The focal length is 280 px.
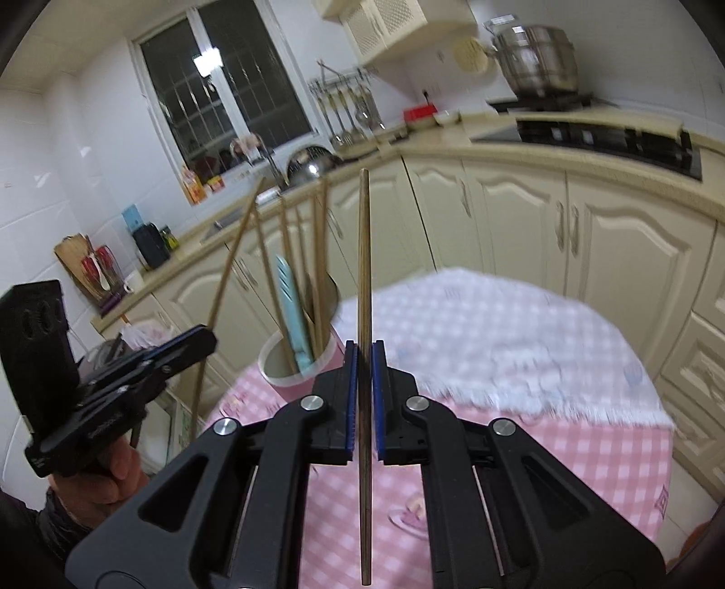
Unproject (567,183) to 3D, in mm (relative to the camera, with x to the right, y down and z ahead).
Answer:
(489, -231, 516)

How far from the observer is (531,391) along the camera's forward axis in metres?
0.225

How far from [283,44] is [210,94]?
55.4 centimetres

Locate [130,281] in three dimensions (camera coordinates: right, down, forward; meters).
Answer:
(-1.095, 0.010, 0.963)

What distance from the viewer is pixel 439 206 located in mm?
1158

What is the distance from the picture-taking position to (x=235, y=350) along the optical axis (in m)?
1.251

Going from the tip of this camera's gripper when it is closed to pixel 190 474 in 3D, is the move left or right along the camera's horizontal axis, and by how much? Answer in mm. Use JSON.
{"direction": "left", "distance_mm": 46}

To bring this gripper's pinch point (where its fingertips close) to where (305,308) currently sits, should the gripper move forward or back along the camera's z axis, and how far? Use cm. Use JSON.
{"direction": "forward", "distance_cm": 13.3}

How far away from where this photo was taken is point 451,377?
11.11 inches

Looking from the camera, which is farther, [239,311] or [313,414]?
[239,311]

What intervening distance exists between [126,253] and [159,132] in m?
0.737

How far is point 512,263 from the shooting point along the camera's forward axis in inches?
35.04

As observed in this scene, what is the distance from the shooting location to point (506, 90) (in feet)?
3.290

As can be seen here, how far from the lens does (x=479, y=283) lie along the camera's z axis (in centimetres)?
38.4

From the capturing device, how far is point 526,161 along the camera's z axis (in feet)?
1.956

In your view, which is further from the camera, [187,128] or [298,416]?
[187,128]

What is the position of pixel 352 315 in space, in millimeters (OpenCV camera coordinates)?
(-20, 57, 440)

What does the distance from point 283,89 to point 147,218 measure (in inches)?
45.44

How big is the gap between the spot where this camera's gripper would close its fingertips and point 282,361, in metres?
0.176

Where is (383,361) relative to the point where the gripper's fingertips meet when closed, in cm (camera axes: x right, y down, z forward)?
(0.6, -0.5, -2.5)

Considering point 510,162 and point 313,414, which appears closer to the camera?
point 313,414

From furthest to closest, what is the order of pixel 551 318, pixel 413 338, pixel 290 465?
pixel 413 338
pixel 551 318
pixel 290 465

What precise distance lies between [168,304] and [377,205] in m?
1.065

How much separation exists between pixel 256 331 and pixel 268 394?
985 millimetres

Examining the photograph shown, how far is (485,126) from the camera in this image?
3.429 feet

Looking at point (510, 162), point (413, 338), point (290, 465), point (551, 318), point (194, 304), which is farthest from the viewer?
point (194, 304)

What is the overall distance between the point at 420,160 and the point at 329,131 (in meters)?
0.784
